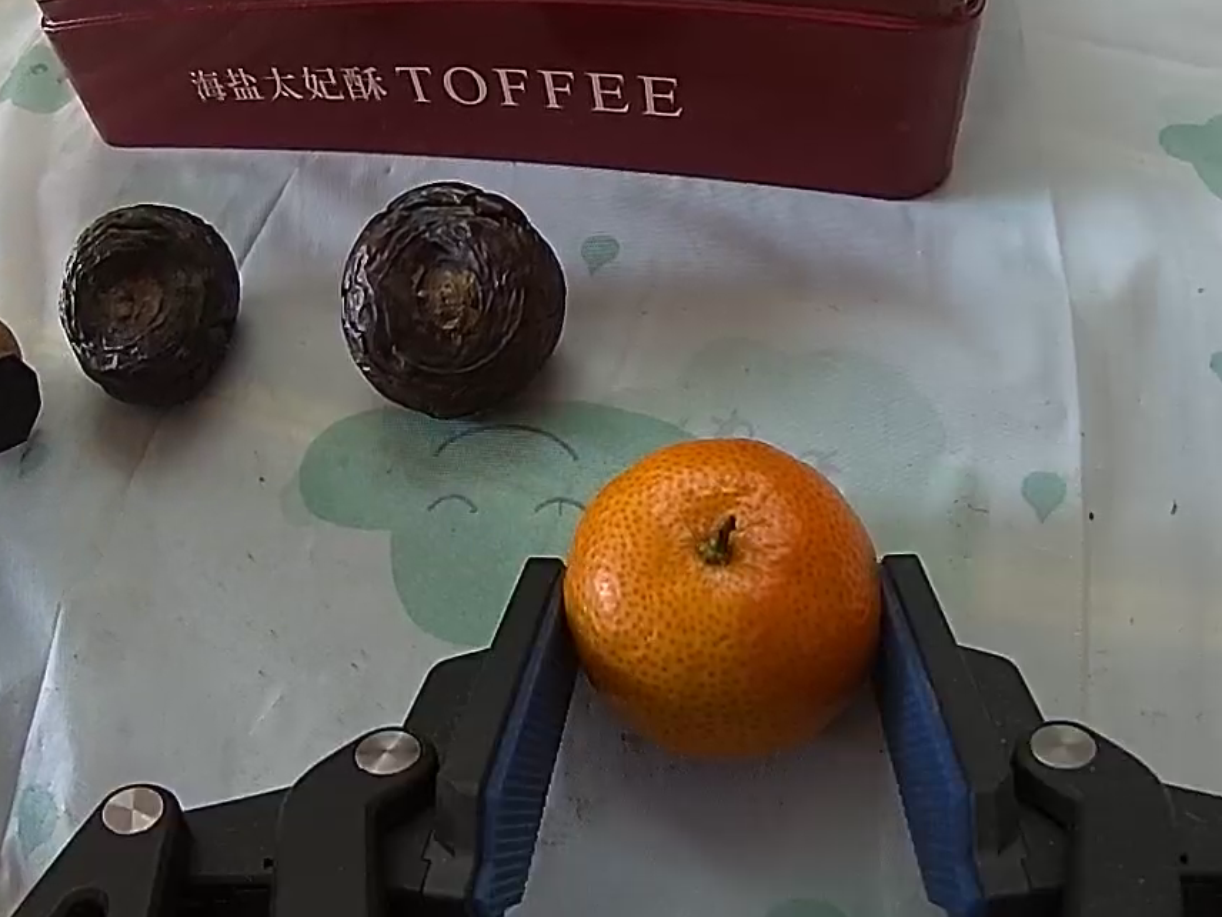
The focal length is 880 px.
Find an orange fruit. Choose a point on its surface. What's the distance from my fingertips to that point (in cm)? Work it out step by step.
Where the fingertips would meet: pixel (729, 601), depth ≈ 12.9 cm
Orange fruit: pixel (720, 573), depth ≈ 9.8 cm
Forward = object depth − fingertip depth = 9.8 − 12.9 = -3.1 cm
Right of the fingertips ≈ -0.1 cm
Down from the fingertips ≈ -1.2 cm
Total distance = √(forward² + right² + down²) = √((-3.1)² + (-0.1)² + (-1.2)²) = 3.3 cm
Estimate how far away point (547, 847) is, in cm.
10.6
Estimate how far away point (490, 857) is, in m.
0.068
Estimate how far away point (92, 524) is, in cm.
13.3
